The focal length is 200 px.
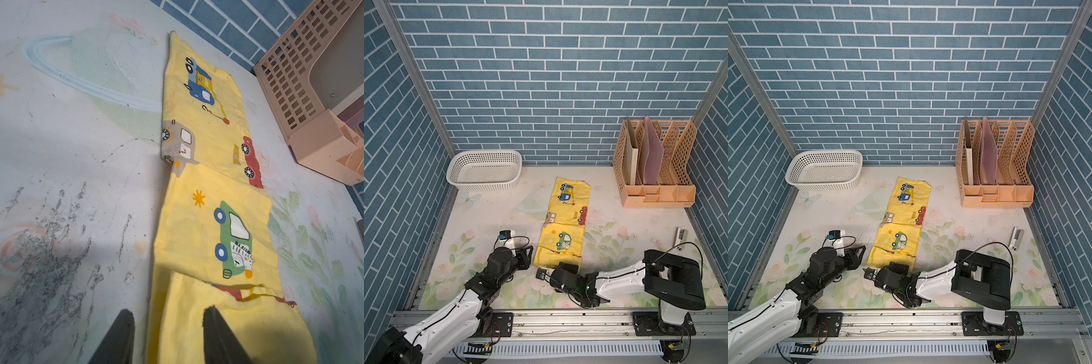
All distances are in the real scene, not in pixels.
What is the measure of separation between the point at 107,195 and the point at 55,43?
17.0 cm

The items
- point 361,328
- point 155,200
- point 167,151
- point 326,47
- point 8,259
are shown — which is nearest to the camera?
point 8,259

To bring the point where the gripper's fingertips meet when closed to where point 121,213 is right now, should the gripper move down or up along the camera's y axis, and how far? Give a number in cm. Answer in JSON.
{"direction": "up", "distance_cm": 2.8}

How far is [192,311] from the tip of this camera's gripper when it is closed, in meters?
0.073

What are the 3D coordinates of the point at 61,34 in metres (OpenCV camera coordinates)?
(-0.136, -0.154, 0.227)

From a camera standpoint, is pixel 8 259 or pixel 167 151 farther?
pixel 167 151

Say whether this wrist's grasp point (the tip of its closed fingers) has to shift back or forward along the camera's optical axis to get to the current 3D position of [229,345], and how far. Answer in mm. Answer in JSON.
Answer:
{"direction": "back", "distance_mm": 25}

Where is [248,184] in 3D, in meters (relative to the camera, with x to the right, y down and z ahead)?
(0.093, 0.005, 0.298)

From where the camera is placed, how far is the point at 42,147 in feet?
0.525

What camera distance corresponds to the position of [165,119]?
26.0cm

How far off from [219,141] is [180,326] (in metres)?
0.230

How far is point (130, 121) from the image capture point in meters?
0.229

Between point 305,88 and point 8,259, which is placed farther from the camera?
point 305,88

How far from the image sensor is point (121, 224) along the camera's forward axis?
6.71 inches

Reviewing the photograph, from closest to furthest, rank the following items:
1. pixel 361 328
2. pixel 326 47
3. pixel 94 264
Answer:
pixel 94 264, pixel 361 328, pixel 326 47

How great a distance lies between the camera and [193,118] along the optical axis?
291 mm

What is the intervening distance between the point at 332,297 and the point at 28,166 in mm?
431

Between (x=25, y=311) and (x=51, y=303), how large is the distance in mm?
14

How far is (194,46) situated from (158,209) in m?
0.369

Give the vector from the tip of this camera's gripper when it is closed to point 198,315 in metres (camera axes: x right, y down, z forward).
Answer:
(0.018, 0.043, 0.063)

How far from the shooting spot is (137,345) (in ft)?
0.451

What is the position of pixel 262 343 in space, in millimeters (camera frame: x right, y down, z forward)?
(74, 140, 187)

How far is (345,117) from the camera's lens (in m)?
0.479

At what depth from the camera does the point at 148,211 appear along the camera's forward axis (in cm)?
19.1

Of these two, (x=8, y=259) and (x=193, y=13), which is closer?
(x=8, y=259)

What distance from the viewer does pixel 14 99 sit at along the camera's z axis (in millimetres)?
164

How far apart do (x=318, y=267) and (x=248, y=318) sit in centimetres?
21.8
